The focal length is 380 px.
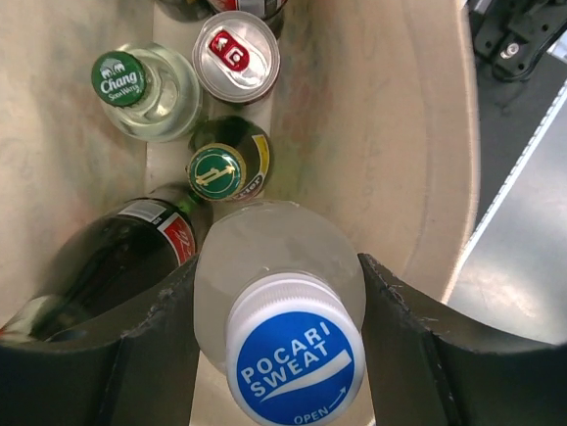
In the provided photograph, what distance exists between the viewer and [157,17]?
33.7cm

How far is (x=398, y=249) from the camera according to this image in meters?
0.173

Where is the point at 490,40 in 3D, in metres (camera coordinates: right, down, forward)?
(0.196, -0.163, 0.357)

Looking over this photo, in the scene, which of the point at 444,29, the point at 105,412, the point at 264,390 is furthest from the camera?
the point at 444,29

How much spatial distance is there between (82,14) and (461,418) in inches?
11.22

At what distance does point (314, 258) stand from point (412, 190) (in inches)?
2.83

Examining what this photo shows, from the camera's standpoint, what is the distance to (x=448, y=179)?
147 millimetres

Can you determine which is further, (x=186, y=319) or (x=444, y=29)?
(x=444, y=29)

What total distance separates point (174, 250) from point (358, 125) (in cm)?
12.3

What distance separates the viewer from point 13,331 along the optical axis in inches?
4.87

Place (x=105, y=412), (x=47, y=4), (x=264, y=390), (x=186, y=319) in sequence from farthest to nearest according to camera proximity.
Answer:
(x=47, y=4), (x=186, y=319), (x=264, y=390), (x=105, y=412)

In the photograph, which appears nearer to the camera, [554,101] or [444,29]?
[444,29]

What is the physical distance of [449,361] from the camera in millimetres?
60

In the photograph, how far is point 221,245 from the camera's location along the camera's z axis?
4.74 inches

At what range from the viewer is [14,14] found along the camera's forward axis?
18.4 cm

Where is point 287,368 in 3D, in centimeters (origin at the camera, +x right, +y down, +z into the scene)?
(0.1, 3.4, 8.4)

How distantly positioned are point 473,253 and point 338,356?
36.7 cm

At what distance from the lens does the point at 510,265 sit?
405 millimetres

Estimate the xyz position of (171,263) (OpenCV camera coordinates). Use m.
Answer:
(-0.059, 0.027, 0.204)

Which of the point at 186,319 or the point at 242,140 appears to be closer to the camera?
the point at 186,319

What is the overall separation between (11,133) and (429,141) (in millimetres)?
188

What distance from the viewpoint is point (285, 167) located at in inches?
13.05

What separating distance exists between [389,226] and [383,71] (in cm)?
7.2
